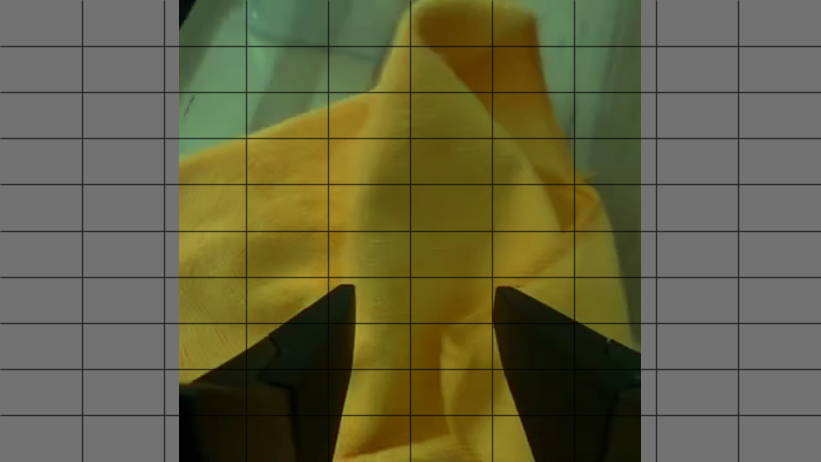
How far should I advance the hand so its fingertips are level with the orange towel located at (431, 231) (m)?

approx. 0.050 m

